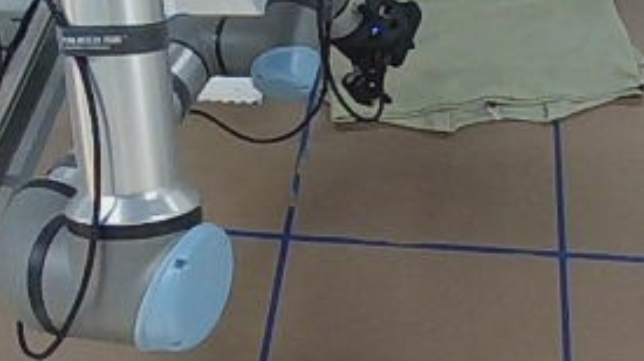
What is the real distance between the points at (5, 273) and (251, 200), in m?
0.554
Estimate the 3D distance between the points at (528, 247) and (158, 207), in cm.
64.8
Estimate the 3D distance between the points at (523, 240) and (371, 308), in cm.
24.8
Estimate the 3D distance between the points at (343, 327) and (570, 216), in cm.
37.8
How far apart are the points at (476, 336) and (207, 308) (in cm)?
47.1
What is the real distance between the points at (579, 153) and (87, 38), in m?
0.857
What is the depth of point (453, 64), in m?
1.449
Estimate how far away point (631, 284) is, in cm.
120.9
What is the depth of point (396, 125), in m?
1.380
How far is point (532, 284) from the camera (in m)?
1.207
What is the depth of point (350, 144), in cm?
135.5
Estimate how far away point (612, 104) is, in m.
1.403
